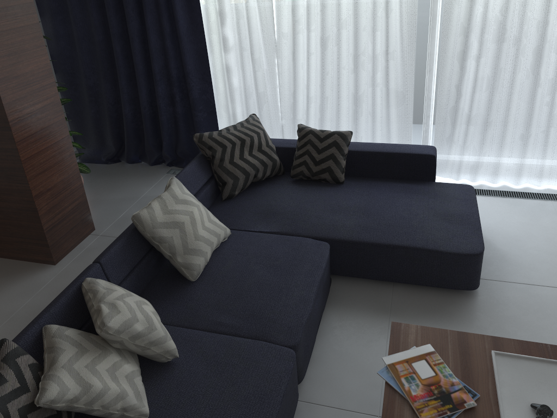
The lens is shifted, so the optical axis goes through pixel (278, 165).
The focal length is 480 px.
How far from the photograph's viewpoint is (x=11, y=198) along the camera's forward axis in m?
3.13

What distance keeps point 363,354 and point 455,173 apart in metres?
2.05

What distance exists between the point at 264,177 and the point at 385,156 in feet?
2.87

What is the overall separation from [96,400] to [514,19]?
11.2 feet

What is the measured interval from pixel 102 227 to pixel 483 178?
10.0 feet

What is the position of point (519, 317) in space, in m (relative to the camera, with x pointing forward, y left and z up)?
(2.56, -1.28, -0.81)

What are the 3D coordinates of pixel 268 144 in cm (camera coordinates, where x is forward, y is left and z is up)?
(348, 7, 16)

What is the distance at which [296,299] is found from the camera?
2.36 metres

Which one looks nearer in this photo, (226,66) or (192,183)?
(192,183)

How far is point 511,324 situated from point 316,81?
2.34m

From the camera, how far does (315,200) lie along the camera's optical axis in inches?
124

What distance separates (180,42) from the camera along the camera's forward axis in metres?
4.08

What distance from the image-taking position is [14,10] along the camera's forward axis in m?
2.85

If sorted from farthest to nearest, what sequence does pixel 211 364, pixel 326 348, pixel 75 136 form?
pixel 75 136 → pixel 326 348 → pixel 211 364

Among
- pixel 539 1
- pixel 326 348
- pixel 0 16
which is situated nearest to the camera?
pixel 326 348

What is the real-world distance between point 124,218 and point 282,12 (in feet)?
6.78

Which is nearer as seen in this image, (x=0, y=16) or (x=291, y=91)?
(x=0, y=16)

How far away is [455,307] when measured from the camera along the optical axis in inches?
105

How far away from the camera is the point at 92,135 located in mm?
4797

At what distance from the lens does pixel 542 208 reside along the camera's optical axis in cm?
352

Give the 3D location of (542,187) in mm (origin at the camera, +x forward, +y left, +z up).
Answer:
(3797, -2087, -169)

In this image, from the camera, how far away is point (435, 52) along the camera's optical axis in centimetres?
372

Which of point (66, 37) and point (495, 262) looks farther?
point (66, 37)
